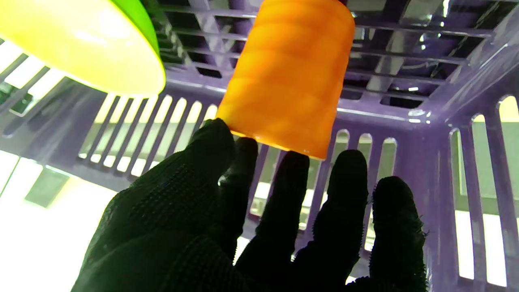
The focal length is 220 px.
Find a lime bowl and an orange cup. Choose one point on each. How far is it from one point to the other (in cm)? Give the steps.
Lime bowl: pixel (81, 45), depth ≈ 20.3 cm
Orange cup: pixel (288, 77), depth ≈ 11.5 cm
Gap in the image plane ≈ 18.6 cm
Depth gap = 20.3 - 11.5 = 8.8 cm
Distance = √(gap in the image plane² + depth gap²) = √(18.6² + 8.8²) = 20.6 cm
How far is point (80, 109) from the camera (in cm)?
27.7
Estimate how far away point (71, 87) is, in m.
0.267
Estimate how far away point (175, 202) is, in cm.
6.4
